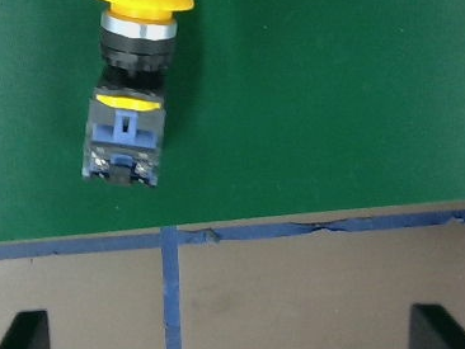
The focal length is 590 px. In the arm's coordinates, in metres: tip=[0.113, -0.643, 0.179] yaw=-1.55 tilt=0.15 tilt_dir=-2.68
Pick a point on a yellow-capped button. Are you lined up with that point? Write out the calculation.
Yellow-capped button: pixel (149, 1)
Where the gripper would land: (191, 174)
Offset right in the picture ≈ -0.016 m
Offset up in the picture ≈ 0.079 m
Picture right, in the arm's axes = (cos(yaw), sin(yaw)) = (cos(-1.55), sin(-1.55)) = (0.021, -1.000)
Picture up, in the arm's axes = (-sin(yaw), cos(yaw)) = (1.000, 0.021)
Move = offset right × picture right + offset up × picture up = -0.016 × (0.021, -1.000) + 0.079 × (1.000, 0.021) = (0.079, 0.018) m
Target = tip + move = (0.113, -0.643) + (0.079, 0.018) = (0.192, -0.625) m
Distance to move = √(0.079² + 0.018²) = 0.081 m
Lined up (within 0.02 m)? 0.081 ≥ 0.02, so no
